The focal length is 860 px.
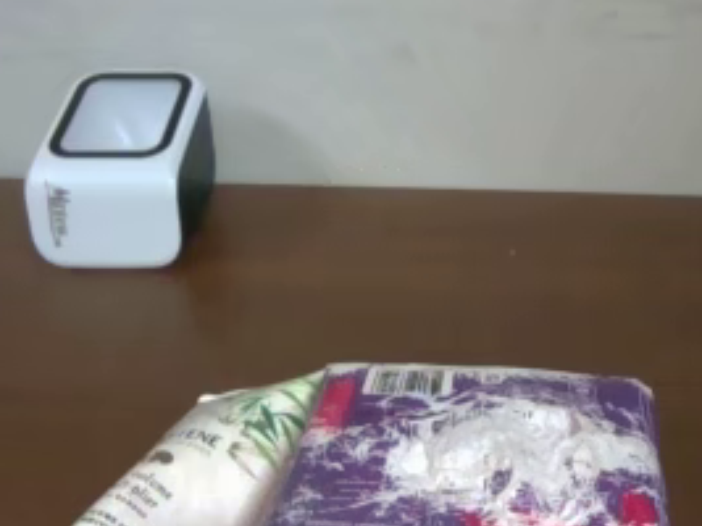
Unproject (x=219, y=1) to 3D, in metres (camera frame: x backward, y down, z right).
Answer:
(-0.603, -0.177, -0.085)

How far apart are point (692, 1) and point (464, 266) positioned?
0.763 feet

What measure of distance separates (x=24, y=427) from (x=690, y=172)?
45.4 centimetres

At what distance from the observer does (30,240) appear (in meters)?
0.596

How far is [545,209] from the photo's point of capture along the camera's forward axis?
593 millimetres

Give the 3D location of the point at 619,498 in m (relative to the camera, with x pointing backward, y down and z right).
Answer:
(-0.256, 0.074, 0.084)

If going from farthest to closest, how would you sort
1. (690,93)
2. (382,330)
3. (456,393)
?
(690,93)
(382,330)
(456,393)

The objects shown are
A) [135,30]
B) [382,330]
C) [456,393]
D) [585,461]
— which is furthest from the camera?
[135,30]

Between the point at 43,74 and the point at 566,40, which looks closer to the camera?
the point at 566,40

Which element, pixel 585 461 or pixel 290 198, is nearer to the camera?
pixel 585 461

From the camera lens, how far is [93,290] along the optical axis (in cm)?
53.0

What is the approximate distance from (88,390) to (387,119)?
0.950 feet

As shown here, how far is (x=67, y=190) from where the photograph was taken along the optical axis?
52.9 cm

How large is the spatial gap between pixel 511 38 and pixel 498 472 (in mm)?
382

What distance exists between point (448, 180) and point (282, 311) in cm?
19.9

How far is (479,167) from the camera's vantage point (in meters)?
0.623

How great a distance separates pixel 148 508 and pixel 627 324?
27.3cm

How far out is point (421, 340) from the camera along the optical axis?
0.454m

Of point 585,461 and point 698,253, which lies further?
point 698,253

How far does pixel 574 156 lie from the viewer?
0.603 metres

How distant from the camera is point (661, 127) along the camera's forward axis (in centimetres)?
58.1

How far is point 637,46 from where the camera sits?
0.558 m

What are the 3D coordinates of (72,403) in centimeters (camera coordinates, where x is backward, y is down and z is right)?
(-42.9, 6.8, -13.0)
